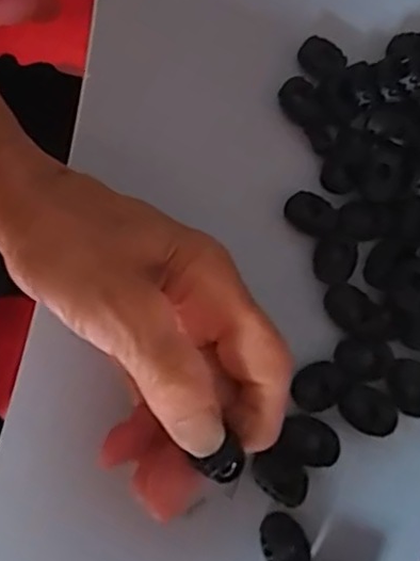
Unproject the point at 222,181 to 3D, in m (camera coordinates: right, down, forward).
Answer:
(0.005, -0.046, 0.297)

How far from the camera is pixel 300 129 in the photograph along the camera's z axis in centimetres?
29.0

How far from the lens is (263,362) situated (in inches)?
9.32

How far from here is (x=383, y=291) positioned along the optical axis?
11.30 inches

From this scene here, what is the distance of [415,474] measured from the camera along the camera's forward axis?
293 mm

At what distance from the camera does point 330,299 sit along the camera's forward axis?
291 mm

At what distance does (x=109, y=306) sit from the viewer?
0.210 meters

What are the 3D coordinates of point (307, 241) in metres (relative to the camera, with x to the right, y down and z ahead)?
(0.042, -0.019, 0.290)

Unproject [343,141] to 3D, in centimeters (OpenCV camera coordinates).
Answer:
(5.9, -6.3, 28.7)

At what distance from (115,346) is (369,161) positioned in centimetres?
13.9

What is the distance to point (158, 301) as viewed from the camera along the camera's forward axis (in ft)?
0.727

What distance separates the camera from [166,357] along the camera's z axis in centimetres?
21.7

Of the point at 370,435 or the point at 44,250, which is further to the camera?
the point at 370,435

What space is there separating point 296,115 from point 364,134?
0.099 feet

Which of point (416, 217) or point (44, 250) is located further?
point (416, 217)

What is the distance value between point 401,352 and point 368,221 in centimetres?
5.4

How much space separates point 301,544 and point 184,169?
0.156 meters

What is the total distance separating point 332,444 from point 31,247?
144 millimetres

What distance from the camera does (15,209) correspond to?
0.225 metres

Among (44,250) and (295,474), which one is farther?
(295,474)
